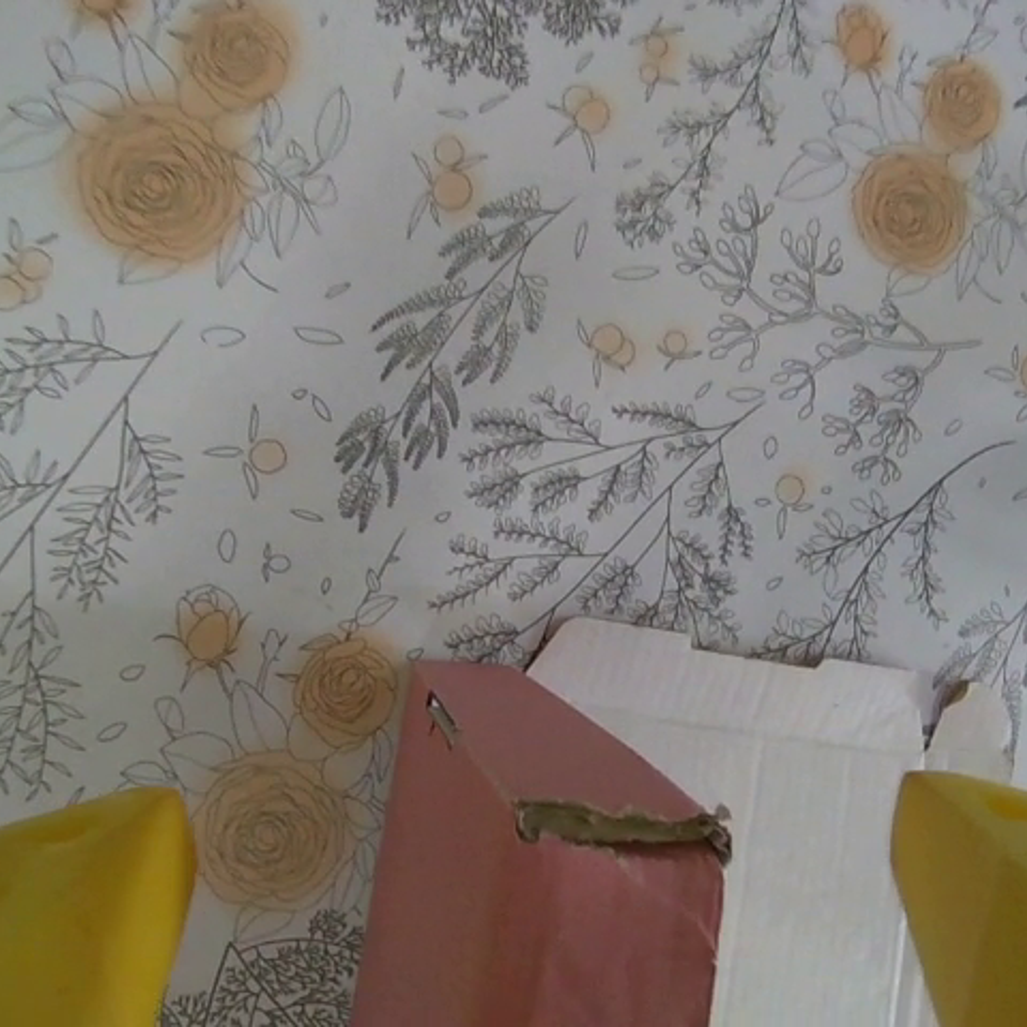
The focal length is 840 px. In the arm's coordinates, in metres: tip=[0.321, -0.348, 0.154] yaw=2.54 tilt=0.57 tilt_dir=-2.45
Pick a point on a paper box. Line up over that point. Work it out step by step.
Paper box: pixel (506, 925)
Spot straight below the gripper: (530, 811)
Error right in the picture: about -0.003 m
Error up in the picture: about -0.014 m
Picture right, in the arm's axes = (cos(yaw), sin(yaw)) = (cos(2.54), sin(2.54)) = (-0.824, 0.566)
Picture up, in the arm's axes = (-sin(yaw), cos(yaw)) = (-0.566, -0.824)
Move = error right * picture right + error up * picture up = -0.003 * (-0.824, 0.566) + (-0.014) * (-0.566, -0.824) = (0.010, 0.010) m
New position = tip + move = (0.321, -0.348) + (0.010, 0.010) = (0.331, -0.338) m
Length of the move = sqrt(0.010^2 + 0.010^2) = 0.014 m
Lined up to begin with (within 0.02 m)? 0.014 < 0.02, so yes
